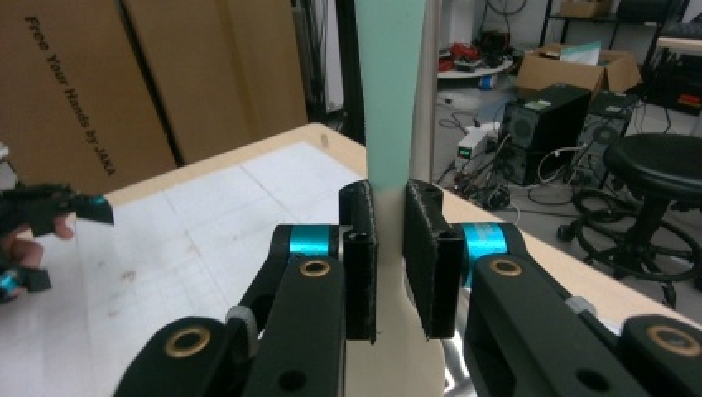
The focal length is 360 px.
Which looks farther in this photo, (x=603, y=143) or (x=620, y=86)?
(x=620, y=86)

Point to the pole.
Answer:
(426, 91)

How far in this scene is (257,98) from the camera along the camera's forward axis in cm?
196.6

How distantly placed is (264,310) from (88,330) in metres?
0.399

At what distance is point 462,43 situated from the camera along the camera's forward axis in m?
2.762

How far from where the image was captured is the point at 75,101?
155.3 centimetres

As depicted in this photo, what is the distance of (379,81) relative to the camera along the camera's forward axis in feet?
0.260

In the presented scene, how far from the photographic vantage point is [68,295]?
15.79 inches

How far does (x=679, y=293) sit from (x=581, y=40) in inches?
84.45

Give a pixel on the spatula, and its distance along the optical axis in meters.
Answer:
[389,100], 0.081 meters

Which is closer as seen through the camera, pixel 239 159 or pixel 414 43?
pixel 414 43

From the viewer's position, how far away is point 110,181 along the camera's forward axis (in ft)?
5.788

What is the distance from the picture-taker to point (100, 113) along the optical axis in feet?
5.331

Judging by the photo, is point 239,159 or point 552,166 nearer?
point 239,159

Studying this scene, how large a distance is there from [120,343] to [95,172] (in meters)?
1.713

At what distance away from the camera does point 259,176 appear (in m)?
0.592

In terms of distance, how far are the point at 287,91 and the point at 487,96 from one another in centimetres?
144.7

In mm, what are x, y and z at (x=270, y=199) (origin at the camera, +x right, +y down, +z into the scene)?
(-117, 2, 530)

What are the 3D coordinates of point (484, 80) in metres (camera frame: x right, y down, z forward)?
(1.009, -0.890, 2.706)
